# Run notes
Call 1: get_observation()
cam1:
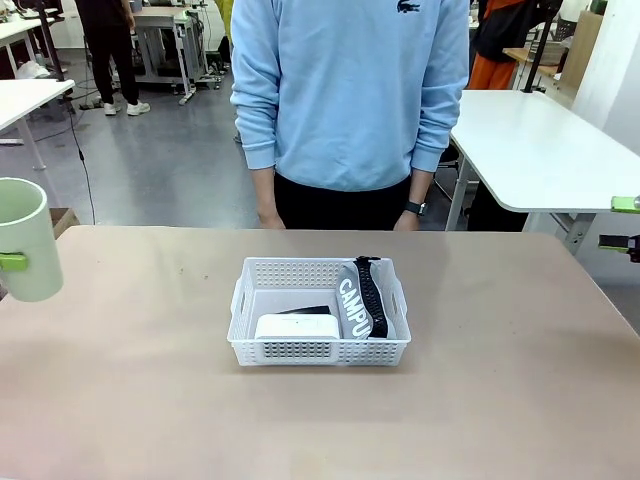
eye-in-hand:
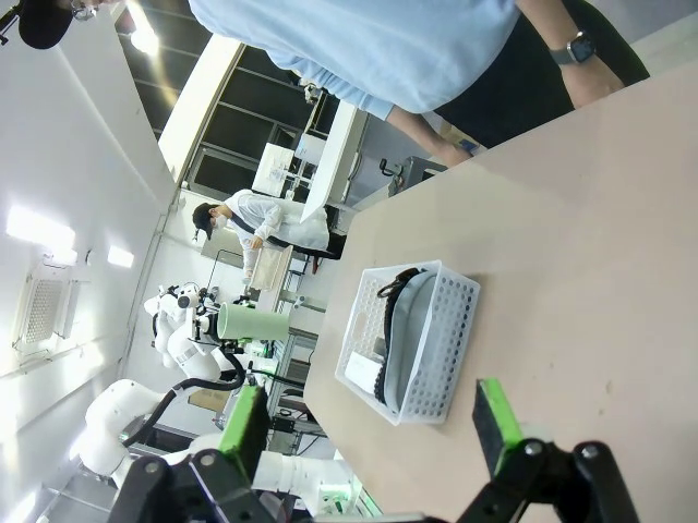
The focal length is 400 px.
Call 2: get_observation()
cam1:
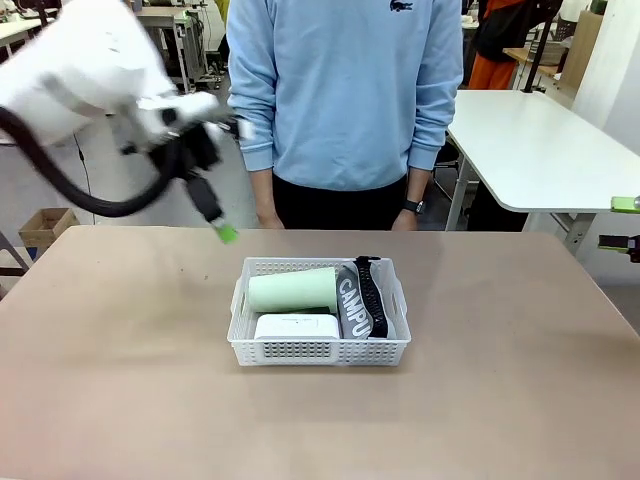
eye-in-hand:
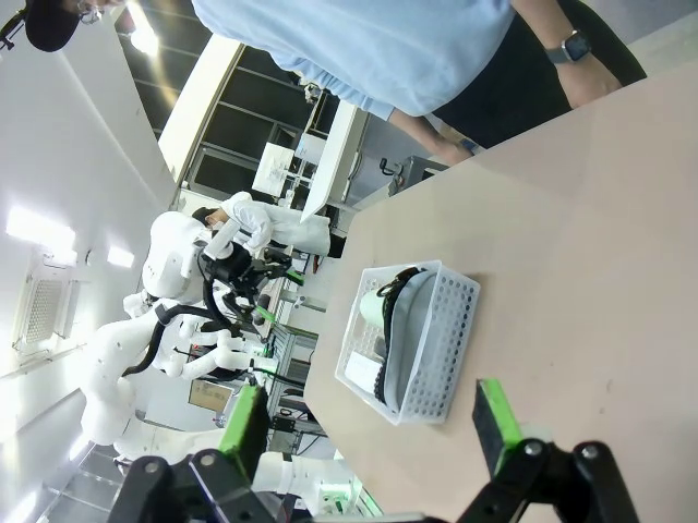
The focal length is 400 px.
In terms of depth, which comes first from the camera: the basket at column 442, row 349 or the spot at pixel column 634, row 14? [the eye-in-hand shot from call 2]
basket at column 442, row 349
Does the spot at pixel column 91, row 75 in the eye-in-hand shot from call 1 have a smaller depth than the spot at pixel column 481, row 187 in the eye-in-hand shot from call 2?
No
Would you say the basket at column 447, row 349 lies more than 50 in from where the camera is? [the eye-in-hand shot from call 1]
No
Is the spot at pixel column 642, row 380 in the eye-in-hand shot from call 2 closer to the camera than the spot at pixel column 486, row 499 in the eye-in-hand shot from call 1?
No
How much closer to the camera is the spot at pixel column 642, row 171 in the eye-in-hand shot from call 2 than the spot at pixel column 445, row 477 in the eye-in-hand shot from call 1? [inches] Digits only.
8.0
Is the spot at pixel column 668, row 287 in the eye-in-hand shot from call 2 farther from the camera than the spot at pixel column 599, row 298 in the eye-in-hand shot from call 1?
No
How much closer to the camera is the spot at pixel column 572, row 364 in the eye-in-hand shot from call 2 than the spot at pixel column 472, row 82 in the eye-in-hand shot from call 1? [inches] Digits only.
9.2
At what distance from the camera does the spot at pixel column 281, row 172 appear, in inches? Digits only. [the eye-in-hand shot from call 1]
144.4
